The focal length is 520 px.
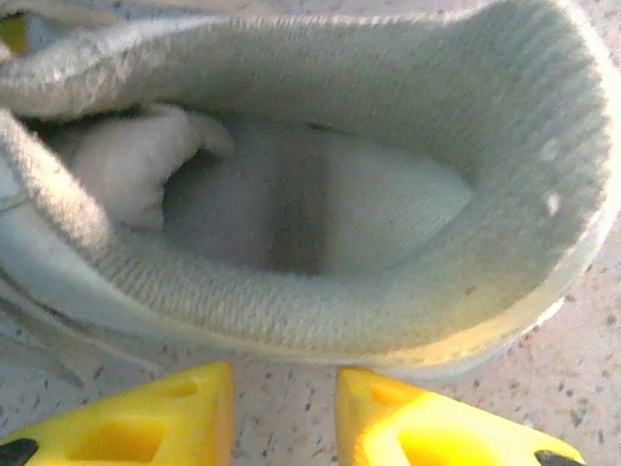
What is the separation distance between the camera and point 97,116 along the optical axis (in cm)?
10.2

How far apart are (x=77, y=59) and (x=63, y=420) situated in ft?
0.20

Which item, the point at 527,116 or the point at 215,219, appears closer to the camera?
the point at 527,116

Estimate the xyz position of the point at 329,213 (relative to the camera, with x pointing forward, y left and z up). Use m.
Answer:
(0.175, -0.006, 0.007)

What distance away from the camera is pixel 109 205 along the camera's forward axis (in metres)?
0.10

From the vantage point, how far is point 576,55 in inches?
2.63

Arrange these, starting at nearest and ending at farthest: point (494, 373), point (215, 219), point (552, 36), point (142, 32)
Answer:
point (552, 36) < point (142, 32) < point (494, 373) < point (215, 219)

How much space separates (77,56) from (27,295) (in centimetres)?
4.4

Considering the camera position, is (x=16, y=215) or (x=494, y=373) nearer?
(x=16, y=215)

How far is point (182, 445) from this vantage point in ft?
0.21

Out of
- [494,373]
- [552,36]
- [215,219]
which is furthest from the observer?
[215,219]

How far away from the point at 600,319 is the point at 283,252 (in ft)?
0.33

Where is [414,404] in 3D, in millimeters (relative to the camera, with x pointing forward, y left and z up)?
(77, -15, -25)

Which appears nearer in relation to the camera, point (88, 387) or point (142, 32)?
point (142, 32)

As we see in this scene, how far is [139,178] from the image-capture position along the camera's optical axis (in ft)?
0.35

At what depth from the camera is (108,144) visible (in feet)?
0.33

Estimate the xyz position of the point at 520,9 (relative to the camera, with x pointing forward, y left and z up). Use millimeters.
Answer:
(72, -29, 31)

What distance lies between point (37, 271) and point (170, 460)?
0.127 ft

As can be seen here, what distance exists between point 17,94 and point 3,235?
0.03 m

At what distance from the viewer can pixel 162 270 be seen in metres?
0.08

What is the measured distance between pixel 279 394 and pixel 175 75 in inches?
4.49

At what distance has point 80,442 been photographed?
65 mm

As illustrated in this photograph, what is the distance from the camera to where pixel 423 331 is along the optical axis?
78 mm
